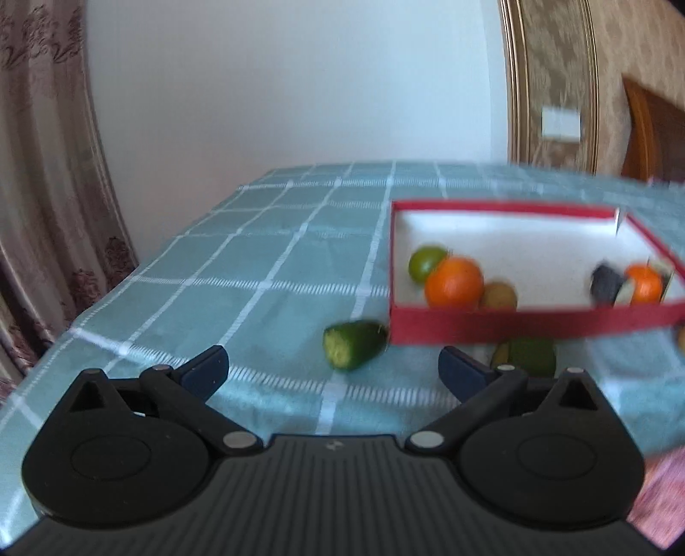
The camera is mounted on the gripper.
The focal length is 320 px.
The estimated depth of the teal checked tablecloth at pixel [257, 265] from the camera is 12.6 in.
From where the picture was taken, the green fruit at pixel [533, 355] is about 5.8 in away.
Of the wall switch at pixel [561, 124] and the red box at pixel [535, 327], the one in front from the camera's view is the red box.
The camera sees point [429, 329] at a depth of 7.4 in.
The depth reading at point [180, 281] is 12.2 in.
